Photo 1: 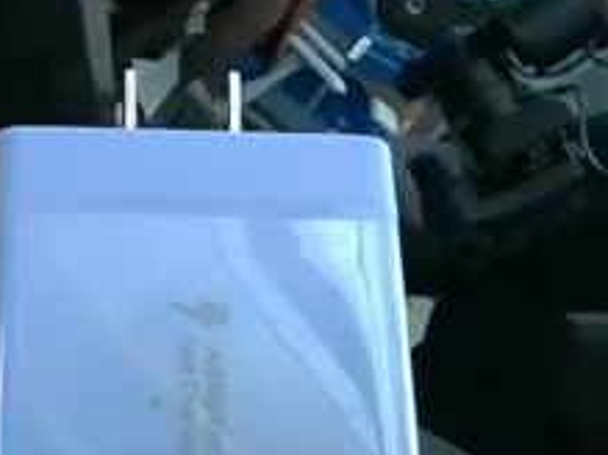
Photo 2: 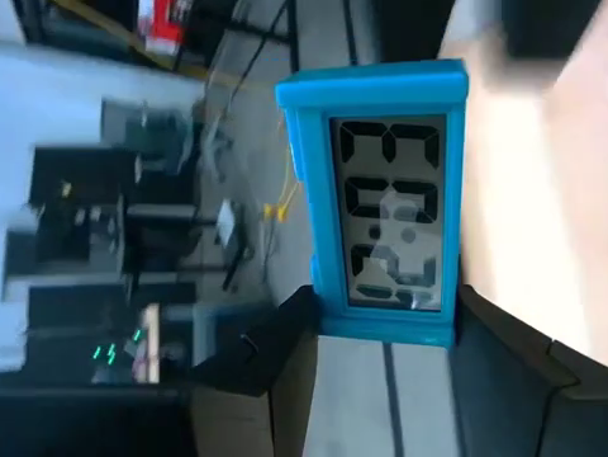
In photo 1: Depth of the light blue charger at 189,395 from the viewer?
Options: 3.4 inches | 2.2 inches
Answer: 3.4 inches
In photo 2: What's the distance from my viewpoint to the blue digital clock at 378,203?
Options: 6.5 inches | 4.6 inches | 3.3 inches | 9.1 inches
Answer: 3.3 inches
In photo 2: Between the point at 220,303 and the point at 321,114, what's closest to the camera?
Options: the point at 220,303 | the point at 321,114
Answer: the point at 321,114
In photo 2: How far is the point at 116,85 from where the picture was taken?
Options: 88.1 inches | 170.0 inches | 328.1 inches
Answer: 170.0 inches
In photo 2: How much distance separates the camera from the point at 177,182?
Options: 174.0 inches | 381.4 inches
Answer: 174.0 inches
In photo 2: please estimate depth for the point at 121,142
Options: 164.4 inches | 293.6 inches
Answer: 164.4 inches
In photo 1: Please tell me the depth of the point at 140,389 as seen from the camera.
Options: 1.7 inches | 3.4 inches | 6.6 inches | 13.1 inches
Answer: 3.4 inches
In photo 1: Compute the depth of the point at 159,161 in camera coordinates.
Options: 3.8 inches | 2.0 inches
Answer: 3.8 inches
